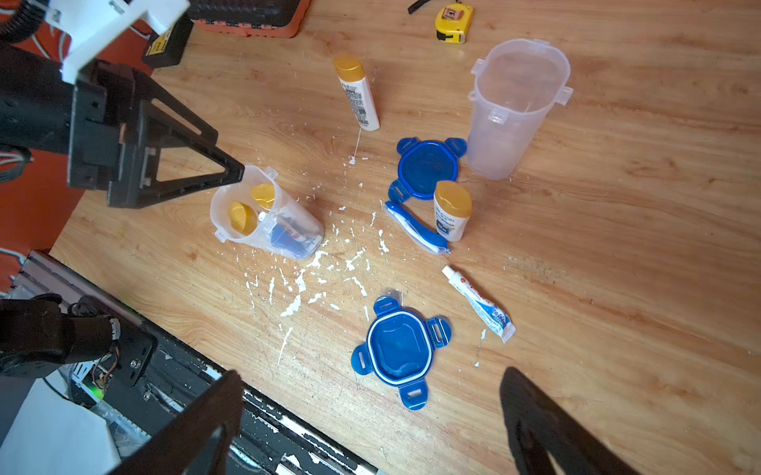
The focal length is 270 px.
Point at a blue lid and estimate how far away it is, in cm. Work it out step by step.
Location: (429, 165)
Edge pixels: (427, 140), (427, 199)
Apparent span = 199 - 140 = 59 px
Real span ≈ 8.6 cm
Depth = focal length · real span / apparent span = 270 · 8.6 / 59 = 39.4 cm
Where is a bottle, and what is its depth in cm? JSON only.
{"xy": [352, 78], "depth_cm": 33.7}
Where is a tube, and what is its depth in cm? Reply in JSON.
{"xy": [490, 312], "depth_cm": 31.5}
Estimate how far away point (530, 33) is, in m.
0.415
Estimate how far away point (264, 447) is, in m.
0.350
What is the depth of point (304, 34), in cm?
53.3
